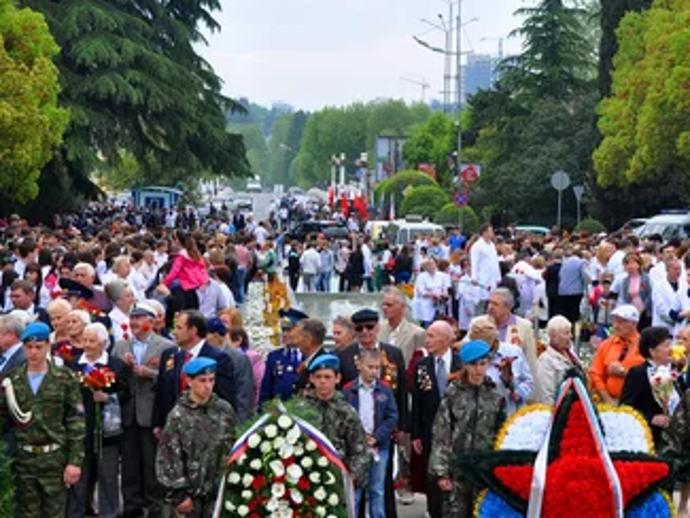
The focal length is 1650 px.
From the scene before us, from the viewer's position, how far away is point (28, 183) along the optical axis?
157ft

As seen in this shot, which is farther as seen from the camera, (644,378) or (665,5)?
(665,5)

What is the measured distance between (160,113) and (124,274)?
36973 millimetres

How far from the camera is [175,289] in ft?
70.8

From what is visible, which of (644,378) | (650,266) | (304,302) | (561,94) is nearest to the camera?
(644,378)

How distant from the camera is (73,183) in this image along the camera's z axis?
195 ft

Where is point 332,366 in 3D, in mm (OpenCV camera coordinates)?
(-85, 715, 10983)

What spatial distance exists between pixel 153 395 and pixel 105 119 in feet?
140

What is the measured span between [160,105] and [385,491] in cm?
4384

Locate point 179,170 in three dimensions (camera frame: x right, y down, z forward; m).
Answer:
(-6.21, -3.30, 62.03)

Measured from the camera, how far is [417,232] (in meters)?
42.8

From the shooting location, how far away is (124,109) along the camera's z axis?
183ft

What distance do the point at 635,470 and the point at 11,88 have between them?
115 feet

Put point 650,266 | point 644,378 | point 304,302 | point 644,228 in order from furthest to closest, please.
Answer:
1. point 644,228
2. point 304,302
3. point 650,266
4. point 644,378

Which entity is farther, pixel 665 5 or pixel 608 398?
pixel 665 5

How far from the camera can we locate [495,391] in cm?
1116

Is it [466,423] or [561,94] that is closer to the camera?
[466,423]

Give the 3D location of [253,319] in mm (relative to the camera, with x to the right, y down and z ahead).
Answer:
(-1695, 1124, 30640)

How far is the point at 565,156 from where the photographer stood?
6447 centimetres

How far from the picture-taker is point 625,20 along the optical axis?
59285mm

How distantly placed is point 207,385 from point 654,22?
4304 cm

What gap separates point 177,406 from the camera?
34.9 feet

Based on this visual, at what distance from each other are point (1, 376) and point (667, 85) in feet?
119
